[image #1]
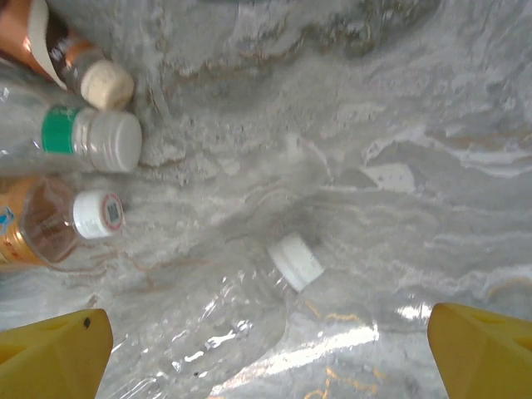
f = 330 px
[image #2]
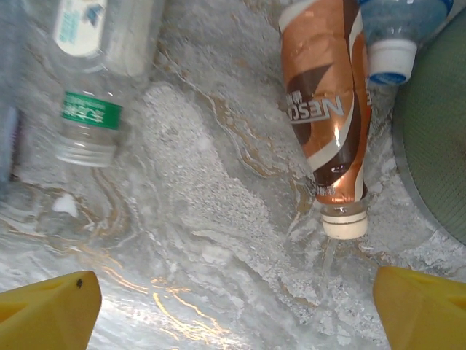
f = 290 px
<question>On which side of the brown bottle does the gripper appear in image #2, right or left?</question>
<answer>left</answer>
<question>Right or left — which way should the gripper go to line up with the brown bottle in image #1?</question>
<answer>left</answer>
